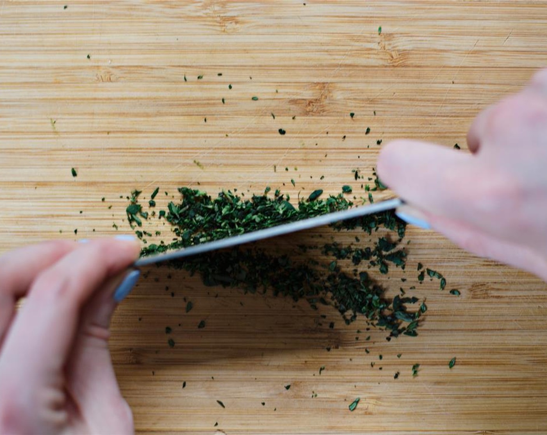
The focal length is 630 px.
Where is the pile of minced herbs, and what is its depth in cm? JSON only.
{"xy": [288, 267], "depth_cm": 28.2}
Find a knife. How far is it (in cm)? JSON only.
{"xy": [271, 231], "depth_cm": 25.6}
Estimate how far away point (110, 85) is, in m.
0.29
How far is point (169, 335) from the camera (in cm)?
28.7
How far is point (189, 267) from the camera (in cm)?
28.2
